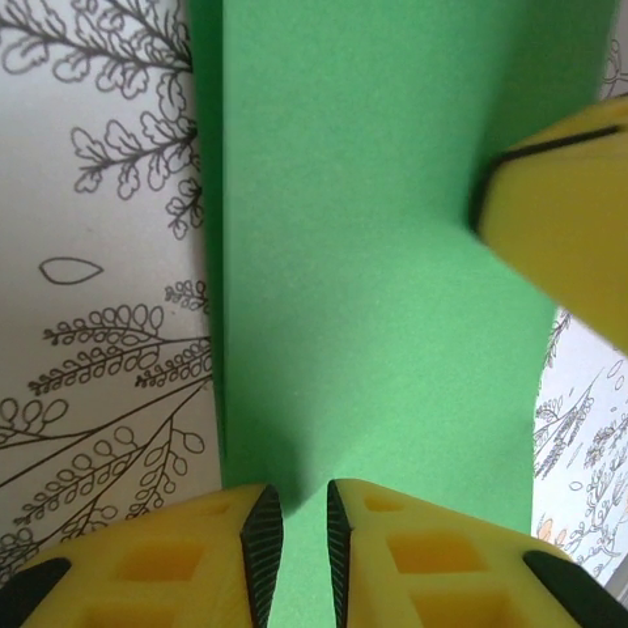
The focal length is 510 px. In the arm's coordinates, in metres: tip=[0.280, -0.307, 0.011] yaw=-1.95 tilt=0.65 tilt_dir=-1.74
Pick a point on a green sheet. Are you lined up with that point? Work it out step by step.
Green sheet: pixel (382, 346)
Where the gripper would land if lowered vertically: (291, 498)
Error right in the image ≈ 0.021 m
Error up in the image ≈ 0.026 m
Image right, in the arm's axes = (cos(yaw), sin(yaw)) = (cos(-1.95), sin(-1.95)) = (-0.370, -0.929)
Image up, in the arm's axes = (-sin(yaw), cos(yaw)) = (0.929, -0.370)
Move = error right × image right + error up × image up = 0.021 × (-0.370, -0.929) + 0.026 × (0.929, -0.370) = (0.016, -0.029) m
Target = tip + move = (0.280, -0.307) + (0.016, -0.029) = (0.296, -0.336) m
Distance to move = √(0.016² + (-0.029)²) = 0.033 m
Lined up (within 0.02 m)? 0.033 ≥ 0.02, so no
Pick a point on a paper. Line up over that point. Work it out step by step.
Paper: pixel (37, 411)
Where the gripper would land if lowered vertically: (291, 498)
Error right in the image ≈ -0.038 m
Error up in the image ≈ 0.031 m
Image right, in the arm's axes = (cos(yaw), sin(yaw)) = (cos(-1.95), sin(-1.95)) = (-0.370, -0.929)
Image up, in the arm's axes = (-sin(yaw), cos(yaw)) = (0.929, -0.370)
Move = error right × image right + error up × image up = -0.038 × (-0.370, -0.929) + 0.031 × (0.929, -0.370) = (0.043, 0.024) m
Target = tip + move = (0.280, -0.307) + (0.043, 0.024) = (0.323, -0.283) m
Distance to move = √(0.043² + 0.024²) = 0.049 m
Lined up before moving (within 0.02 m)? 0.049 ≥ 0.02, so no
